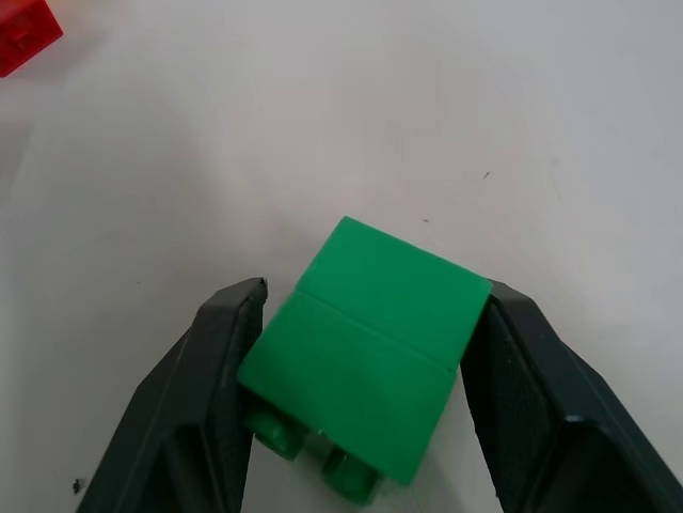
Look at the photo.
Range to pixel (391, 473)? No need to be exact. Answer: 6 cm
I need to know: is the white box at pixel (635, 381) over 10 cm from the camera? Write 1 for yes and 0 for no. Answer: Not found
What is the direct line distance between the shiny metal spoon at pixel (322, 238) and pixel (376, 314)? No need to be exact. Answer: Not visible
How much distance lies between pixel (362, 452) and pixel (375, 247), point to point? No need to be exact. Answer: 4 cm
